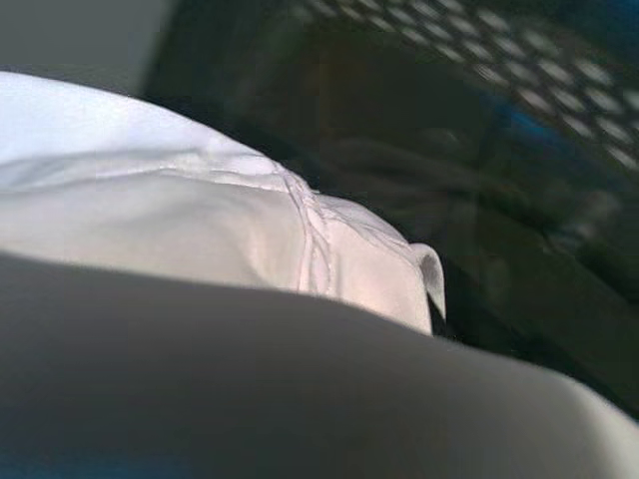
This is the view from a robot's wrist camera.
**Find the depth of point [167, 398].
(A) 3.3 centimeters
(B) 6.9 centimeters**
B

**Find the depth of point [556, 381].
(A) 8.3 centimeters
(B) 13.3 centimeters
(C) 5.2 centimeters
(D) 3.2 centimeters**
A

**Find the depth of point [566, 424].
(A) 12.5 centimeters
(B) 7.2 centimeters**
B

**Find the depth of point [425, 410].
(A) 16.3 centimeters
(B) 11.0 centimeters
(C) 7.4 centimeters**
C

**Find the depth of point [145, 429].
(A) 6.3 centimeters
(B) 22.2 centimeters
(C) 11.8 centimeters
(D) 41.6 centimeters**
A

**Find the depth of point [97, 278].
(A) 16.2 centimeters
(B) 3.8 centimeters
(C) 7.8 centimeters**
C

